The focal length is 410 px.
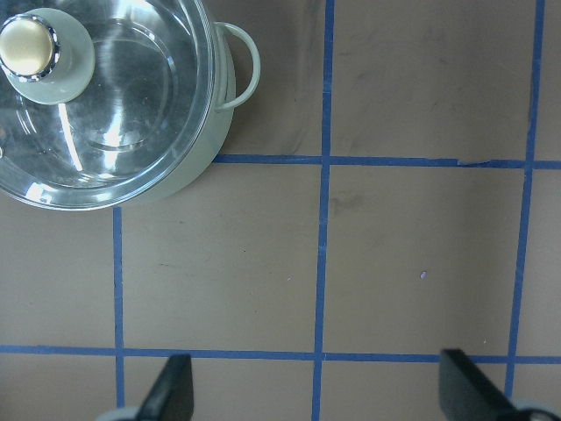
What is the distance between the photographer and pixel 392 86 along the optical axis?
45.8 centimetres

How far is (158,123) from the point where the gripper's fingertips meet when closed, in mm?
303

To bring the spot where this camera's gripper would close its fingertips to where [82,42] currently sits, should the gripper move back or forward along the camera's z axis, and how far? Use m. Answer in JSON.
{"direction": "forward", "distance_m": 0.133}

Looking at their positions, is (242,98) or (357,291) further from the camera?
(357,291)

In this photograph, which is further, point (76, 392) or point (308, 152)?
point (76, 392)

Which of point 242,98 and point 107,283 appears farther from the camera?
point 107,283

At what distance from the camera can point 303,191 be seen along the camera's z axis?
1.549ft

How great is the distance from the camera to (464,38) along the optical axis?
0.451 metres

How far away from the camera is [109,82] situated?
37.7 cm

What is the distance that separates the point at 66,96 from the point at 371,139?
0.309 meters

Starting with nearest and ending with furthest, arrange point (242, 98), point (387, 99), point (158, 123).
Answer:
point (242, 98)
point (158, 123)
point (387, 99)

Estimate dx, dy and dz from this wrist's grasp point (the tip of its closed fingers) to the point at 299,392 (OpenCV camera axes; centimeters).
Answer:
(0.6, 16.8, 34.0)

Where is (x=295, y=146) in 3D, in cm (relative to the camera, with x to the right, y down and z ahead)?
(1.1, -7.0, 46.6)

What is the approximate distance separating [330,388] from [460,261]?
22.1 cm

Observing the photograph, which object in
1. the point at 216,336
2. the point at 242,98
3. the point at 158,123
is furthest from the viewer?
the point at 216,336

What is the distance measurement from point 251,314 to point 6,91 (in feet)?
1.109

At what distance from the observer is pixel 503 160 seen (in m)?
0.466

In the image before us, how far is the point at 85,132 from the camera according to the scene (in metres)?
0.381

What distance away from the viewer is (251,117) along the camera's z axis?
0.463 metres

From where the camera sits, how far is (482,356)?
49.3 centimetres

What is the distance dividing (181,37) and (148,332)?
1.113 ft

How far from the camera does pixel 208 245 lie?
1.575 ft

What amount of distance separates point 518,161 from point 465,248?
4.60 inches

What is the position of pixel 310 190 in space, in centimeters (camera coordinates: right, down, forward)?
(2.9, -2.0, 47.2)

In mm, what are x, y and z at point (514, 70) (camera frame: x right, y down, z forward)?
(258, -155, 454)

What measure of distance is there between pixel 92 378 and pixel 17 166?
288 millimetres

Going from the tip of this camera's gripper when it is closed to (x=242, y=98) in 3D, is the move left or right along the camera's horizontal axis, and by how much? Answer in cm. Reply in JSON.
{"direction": "left", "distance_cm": 4.7}
